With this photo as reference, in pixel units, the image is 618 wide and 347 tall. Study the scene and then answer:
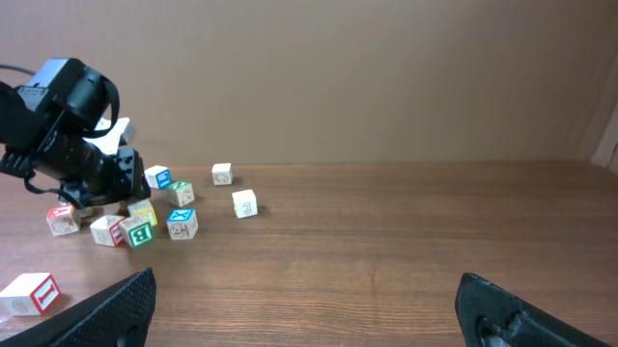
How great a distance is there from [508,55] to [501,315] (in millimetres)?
616

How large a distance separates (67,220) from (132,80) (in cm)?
28.0

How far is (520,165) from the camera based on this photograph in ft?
1.996

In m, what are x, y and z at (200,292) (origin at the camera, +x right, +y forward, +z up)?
(-0.113, 0.334, -0.129)

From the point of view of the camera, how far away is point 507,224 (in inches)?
17.05

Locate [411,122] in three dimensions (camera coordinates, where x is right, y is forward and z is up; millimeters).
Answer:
(204, 604, 96)

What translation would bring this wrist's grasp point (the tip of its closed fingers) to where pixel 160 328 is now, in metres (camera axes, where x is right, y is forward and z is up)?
(-0.138, 0.200, -0.113)

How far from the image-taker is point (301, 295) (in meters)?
0.327

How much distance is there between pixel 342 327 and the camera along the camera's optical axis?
0.292 metres

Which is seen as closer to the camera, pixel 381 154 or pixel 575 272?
pixel 575 272

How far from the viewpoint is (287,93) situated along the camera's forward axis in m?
0.583

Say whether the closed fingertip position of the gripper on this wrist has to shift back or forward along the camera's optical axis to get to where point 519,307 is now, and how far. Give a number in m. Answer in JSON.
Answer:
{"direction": "back", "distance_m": 0.025}

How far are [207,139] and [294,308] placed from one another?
41.9 centimetres

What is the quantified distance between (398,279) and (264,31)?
44.6 centimetres

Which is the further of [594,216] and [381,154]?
[381,154]

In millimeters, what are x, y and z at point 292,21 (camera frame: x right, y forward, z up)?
(-24, 531, 257)

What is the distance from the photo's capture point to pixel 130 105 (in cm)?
59.9

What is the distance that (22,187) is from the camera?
56.9 cm

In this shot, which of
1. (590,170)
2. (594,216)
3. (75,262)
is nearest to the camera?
(75,262)

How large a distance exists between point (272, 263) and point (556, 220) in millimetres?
401

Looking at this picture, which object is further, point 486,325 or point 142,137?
point 142,137

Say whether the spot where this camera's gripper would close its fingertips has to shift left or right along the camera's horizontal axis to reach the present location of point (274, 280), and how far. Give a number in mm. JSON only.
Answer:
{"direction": "left", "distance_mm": 35}

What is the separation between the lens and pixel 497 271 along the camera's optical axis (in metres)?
0.351

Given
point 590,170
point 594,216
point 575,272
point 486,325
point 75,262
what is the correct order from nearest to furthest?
point 486,325 < point 575,272 < point 75,262 < point 594,216 < point 590,170

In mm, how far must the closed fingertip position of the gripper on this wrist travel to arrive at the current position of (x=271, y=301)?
249

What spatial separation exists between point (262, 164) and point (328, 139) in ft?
0.474

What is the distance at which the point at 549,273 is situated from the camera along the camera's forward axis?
348 mm
